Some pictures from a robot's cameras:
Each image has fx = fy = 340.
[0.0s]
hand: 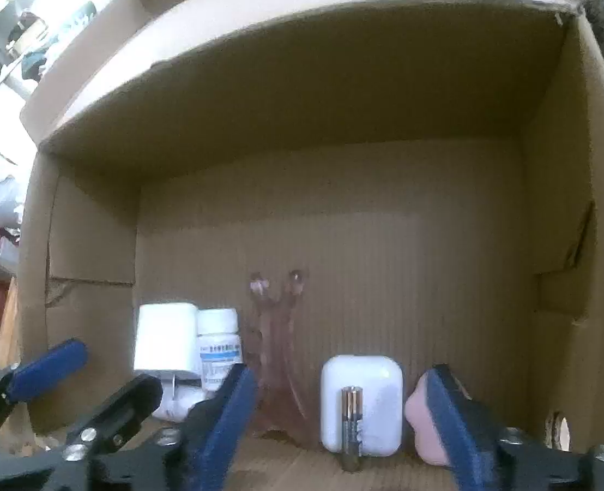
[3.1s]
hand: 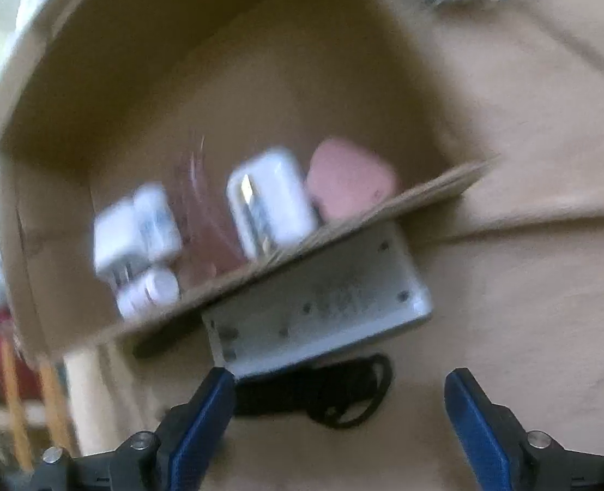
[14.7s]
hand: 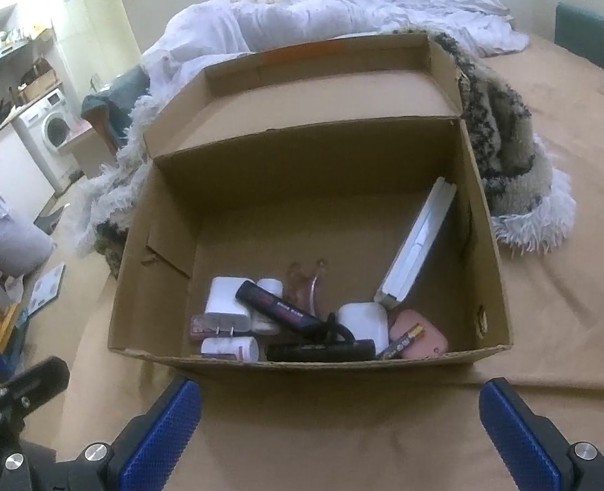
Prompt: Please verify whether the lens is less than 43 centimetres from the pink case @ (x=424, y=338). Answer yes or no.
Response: Yes

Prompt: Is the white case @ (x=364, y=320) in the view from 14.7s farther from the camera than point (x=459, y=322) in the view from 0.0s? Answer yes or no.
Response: Yes

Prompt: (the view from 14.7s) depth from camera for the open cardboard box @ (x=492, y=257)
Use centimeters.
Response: 17.9 centimetres

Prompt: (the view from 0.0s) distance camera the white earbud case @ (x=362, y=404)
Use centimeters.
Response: 14.5 centimetres

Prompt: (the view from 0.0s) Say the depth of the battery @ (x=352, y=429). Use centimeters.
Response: 14.0 centimetres

